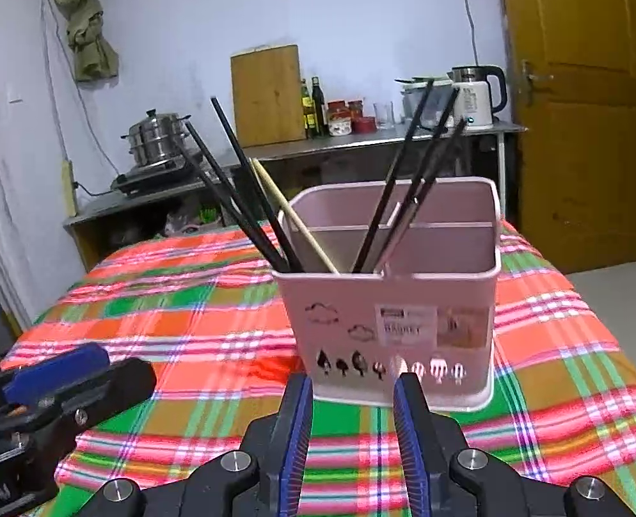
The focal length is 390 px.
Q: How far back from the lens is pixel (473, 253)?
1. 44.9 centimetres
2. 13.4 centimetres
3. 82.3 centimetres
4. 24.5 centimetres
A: 4
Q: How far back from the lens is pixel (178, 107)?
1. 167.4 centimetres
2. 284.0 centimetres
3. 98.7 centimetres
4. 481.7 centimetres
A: 1
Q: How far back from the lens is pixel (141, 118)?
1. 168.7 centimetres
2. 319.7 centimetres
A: 1
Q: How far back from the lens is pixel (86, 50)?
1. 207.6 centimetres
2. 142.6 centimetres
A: 2
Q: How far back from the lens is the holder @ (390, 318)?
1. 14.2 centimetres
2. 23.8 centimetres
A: 2
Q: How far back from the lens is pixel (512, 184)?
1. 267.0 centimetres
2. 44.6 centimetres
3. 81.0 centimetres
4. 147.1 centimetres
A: 4
